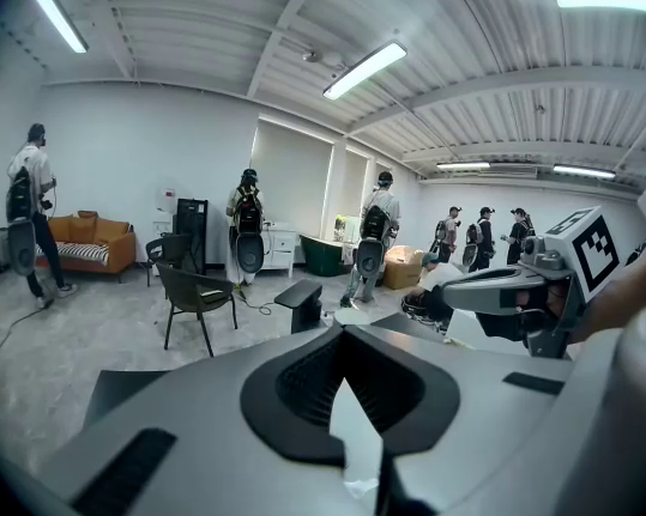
- I'd like the distance from the camera to the point at (267,138). (in metres)
= 2.57
- I'd like the distance from the camera to the point at (317,91). (in metres)
= 2.00
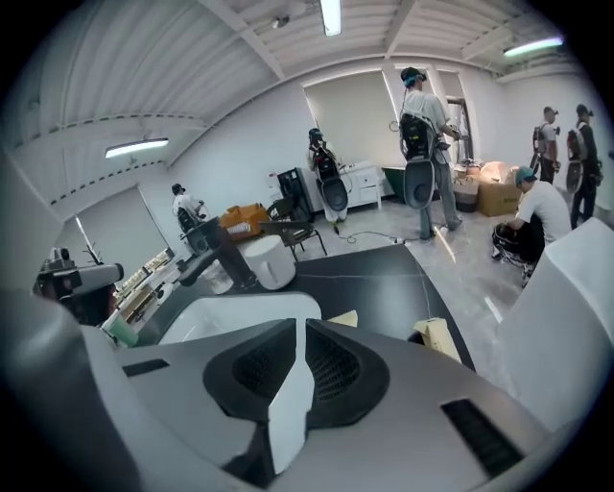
- I'd like the distance from the camera to the point at (294,201). (in metres)
= 2.62
- I'd like the distance from the camera to the point at (216,138). (in metres)
= 2.41
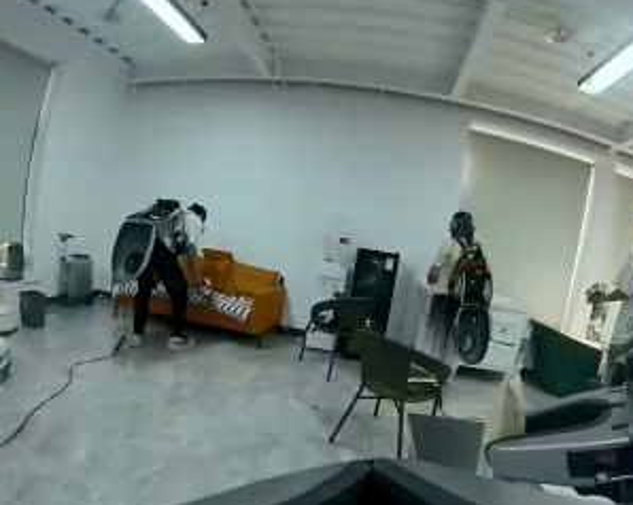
- I'd like the distance from the camera to the point at (557,138). (in metres)
= 2.88
- I'd like the distance from the camera to the point at (330,391). (in metres)
= 2.12
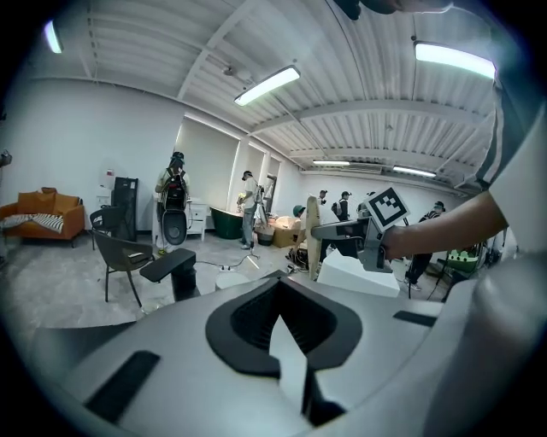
- I'd like the distance from the camera to the point at (299,259). (in metres)
= 2.21
- I'd like the distance from the camera to the point at (259,111). (in metres)
= 2.28
